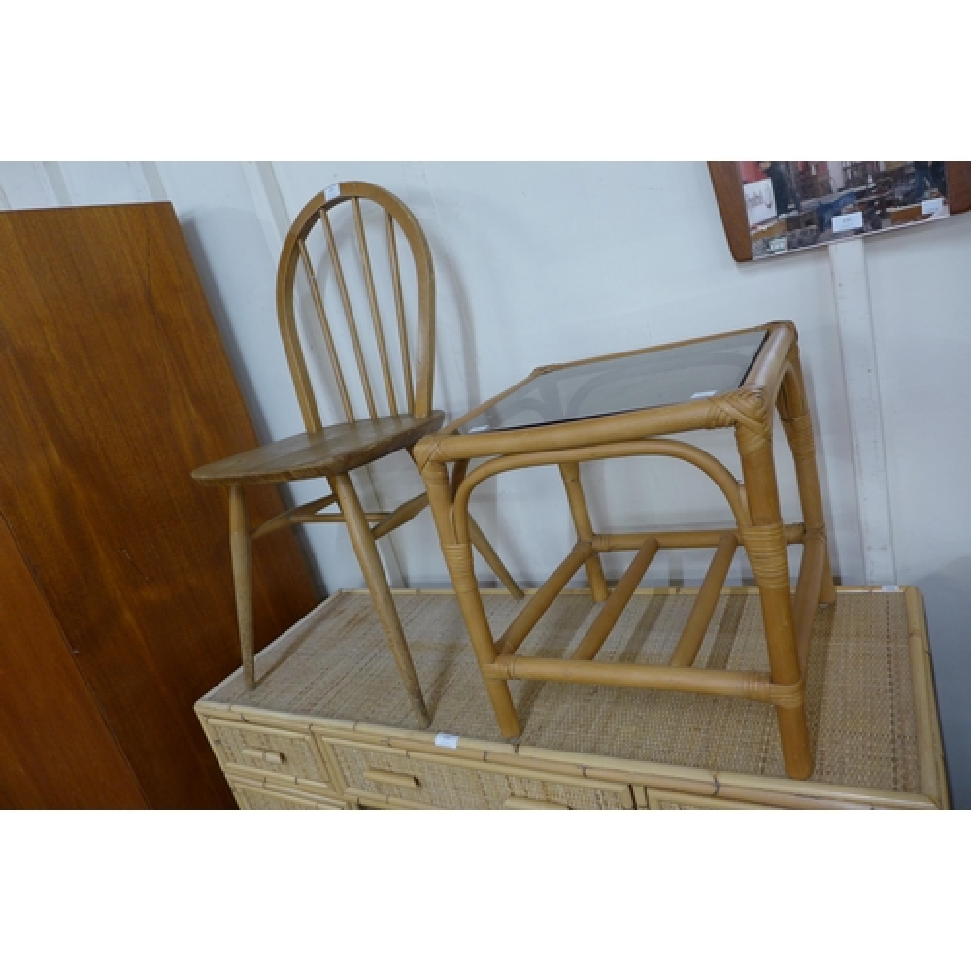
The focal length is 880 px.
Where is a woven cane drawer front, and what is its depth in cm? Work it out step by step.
Location: (463, 785)
Endpoints: (338, 766), (630, 804)
Size in the image = sqrt((630 - 338)^2 + (804 - 766)^2) = 294 px
Actual size ≈ 43.2 cm
Depth = focal length * actual size / size in the image = 880 * 43.2 / 294 = 129.3 cm
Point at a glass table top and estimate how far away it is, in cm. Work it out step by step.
Location: (626, 385)
Endpoints: (463, 428), (758, 350)
Size in the image = sqrt((758 - 463)^2 + (428 - 350)^2) = 305 px
Actual size ≈ 39.6 cm
Depth = focal length * actual size / size in the image = 880 * 39.6 / 305 = 114.3 cm
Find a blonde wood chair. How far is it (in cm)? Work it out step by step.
Location: (364, 385)
Endpoints: (251, 684), (364, 183)
Size in the image = sqrt((364 - 251)^2 + (684 - 183)^2) = 514 px
Actual size ≈ 91.8 cm
Depth = focal length * actual size / size in the image = 880 * 91.8 / 514 = 157.2 cm
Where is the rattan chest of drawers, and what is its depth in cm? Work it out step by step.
Location: (581, 729)
Endpoints: (202, 717), (931, 711)
Size in the image = sqrt((931 - 202)^2 + (717 - 711)^2) = 729 px
Actual size ≈ 104.2 cm
Depth = focal length * actual size / size in the image = 880 * 104.2 / 729 = 125.8 cm
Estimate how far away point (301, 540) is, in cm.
194.4
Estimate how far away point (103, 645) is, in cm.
147.5
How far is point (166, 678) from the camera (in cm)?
156.6
